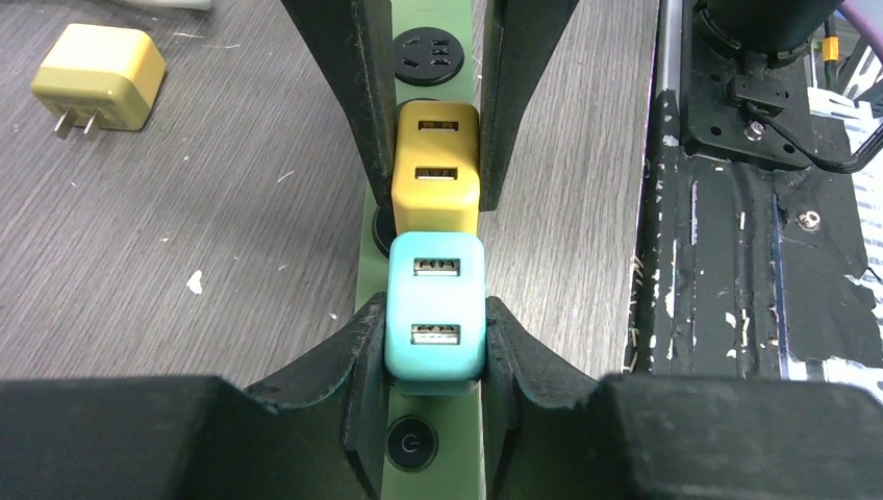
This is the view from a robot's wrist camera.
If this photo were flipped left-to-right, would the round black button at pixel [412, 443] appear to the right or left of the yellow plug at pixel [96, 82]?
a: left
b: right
a
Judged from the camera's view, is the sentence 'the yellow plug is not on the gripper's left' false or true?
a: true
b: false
b
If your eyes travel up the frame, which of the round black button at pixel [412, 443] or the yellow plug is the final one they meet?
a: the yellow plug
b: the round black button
a
